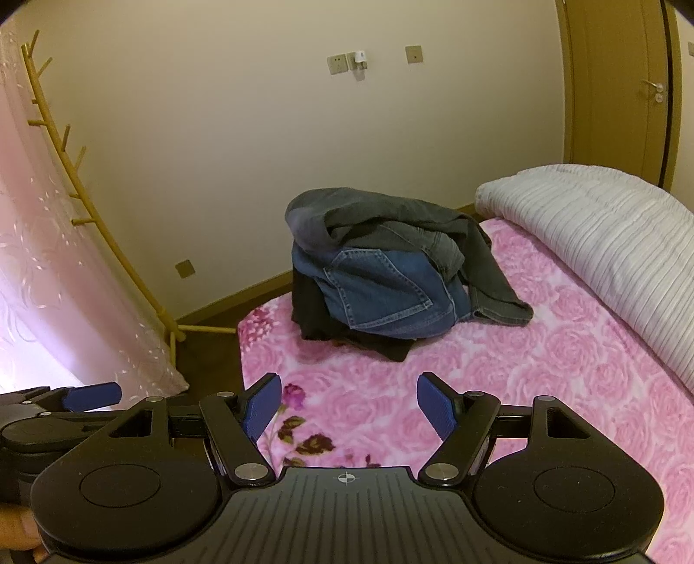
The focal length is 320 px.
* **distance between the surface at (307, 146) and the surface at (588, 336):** 49.1 in
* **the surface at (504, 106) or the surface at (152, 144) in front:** the surface at (152, 144)
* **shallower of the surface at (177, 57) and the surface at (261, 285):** the surface at (177, 57)
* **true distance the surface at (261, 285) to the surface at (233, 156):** 25.6 in
